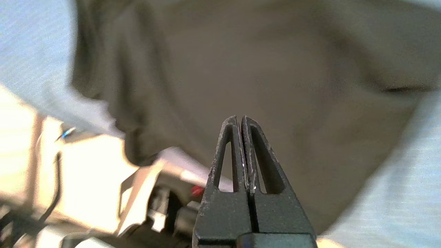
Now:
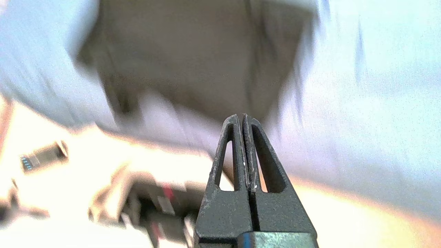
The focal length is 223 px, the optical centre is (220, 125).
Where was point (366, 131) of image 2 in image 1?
out of view
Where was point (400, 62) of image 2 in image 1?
out of view
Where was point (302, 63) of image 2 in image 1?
[431, 119]
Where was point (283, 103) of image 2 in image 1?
[378, 182]
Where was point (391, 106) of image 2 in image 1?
out of view
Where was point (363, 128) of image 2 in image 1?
out of view
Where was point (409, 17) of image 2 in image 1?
out of view
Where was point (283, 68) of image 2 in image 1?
[391, 125]
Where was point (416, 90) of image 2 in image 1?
out of view
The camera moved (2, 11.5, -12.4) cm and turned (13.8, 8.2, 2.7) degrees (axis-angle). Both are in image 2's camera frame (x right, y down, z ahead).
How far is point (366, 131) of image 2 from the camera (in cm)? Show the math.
In image 1: out of view, so can't triangulate
Depth ≈ 28.0 cm
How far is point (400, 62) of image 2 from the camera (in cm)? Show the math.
In image 1: out of view, so can't triangulate
Depth ≈ 27.0 cm
